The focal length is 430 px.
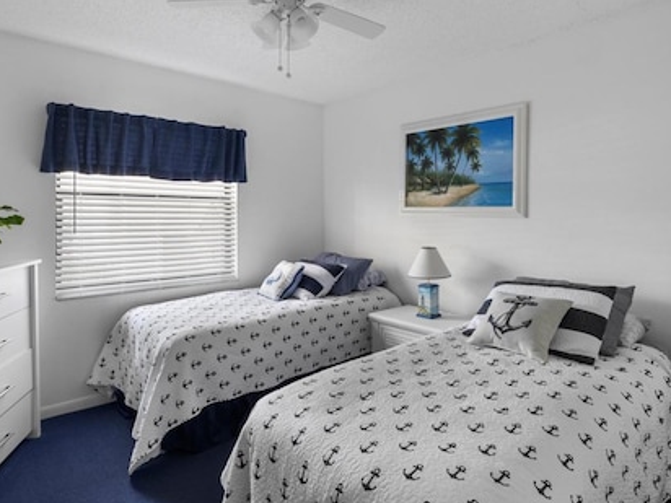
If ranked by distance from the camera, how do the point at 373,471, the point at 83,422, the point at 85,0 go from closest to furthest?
the point at 373,471 → the point at 85,0 → the point at 83,422

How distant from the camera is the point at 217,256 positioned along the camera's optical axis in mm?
3692

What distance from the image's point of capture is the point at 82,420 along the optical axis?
2892 millimetres

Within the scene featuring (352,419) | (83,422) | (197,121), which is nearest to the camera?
(352,419)

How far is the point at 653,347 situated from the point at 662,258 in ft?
1.55

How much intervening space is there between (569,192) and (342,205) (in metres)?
2.03

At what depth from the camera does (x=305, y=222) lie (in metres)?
4.20

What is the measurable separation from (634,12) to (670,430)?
2.12 m

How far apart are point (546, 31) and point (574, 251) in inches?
53.7

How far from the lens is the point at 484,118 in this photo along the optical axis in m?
2.96

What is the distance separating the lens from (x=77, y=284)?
3.00 meters

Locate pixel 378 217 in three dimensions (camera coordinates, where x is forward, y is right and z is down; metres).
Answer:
(3.78, 0.38, -0.31)

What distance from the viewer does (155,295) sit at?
3.31 meters

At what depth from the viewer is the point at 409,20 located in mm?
2429

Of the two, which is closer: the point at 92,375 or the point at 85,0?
the point at 85,0

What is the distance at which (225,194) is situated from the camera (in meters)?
3.71

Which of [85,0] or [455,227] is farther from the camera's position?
[455,227]

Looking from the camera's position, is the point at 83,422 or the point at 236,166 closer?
the point at 83,422

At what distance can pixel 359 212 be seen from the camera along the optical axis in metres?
3.95

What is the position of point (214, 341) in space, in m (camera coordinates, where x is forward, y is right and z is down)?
(2.53, -0.71, 0.51)

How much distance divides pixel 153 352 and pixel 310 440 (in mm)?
1469

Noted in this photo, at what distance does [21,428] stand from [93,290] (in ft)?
2.99

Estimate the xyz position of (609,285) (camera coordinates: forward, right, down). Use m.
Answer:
(2.44, 1.54, 0.18)
